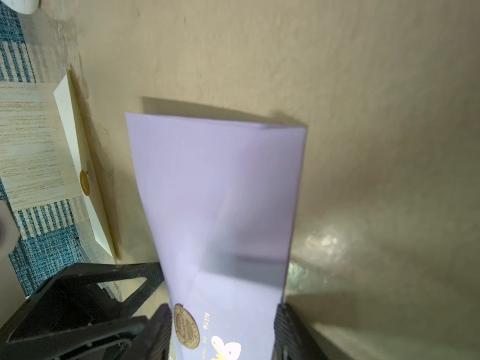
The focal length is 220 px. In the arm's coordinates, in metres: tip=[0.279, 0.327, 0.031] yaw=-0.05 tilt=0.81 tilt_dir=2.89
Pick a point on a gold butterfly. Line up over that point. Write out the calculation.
Gold butterfly: pixel (228, 350)
Spot straight below the gripper: (249, 299)
Gap right in the picture ≈ -0.017 m
Gap up in the picture ≈ -0.047 m
Picture right, in the arm's axes = (cos(yaw), sin(yaw)) = (cos(-0.05), sin(-0.05)) = (0.999, -0.050)
Picture up, in the arm's axes = (-sin(yaw), cos(yaw)) = (0.050, 0.999)
Move = gap right * picture right + gap up * picture up = -0.017 * (0.999, -0.050) + (-0.047) * (0.050, 0.999) = (-0.019, -0.046) m
Target = tip + move = (0.279, 0.327) + (-0.019, -0.046) = (0.260, 0.281) m
Length of the move = sqrt((-0.019)^2 + (-0.046)^2) = 0.050 m
Lined up to begin with (within 0.02 m)? 0.050 >= 0.02, so no
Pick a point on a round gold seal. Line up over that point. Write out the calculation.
Round gold seal: pixel (186, 330)
Spot straight below the gripper: (249, 299)
Gap right in the picture ≈ -0.058 m
Gap up in the picture ≈ -0.063 m
Picture right, in the arm's axes = (cos(yaw), sin(yaw)) = (cos(-0.05), sin(-0.05)) = (0.999, -0.050)
Picture up, in the arm's axes = (-sin(yaw), cos(yaw)) = (0.050, 0.999)
Move = gap right * picture right + gap up * picture up = -0.058 * (0.999, -0.050) + (-0.063) * (0.050, 0.999) = (-0.061, -0.060) m
Target = tip + move = (0.279, 0.327) + (-0.061, -0.060) = (0.218, 0.267) m
Length of the move = sqrt((-0.061)^2 + (-0.060)^2) = 0.086 m
Lined up to begin with (within 0.02 m)? 0.086 >= 0.02, so no
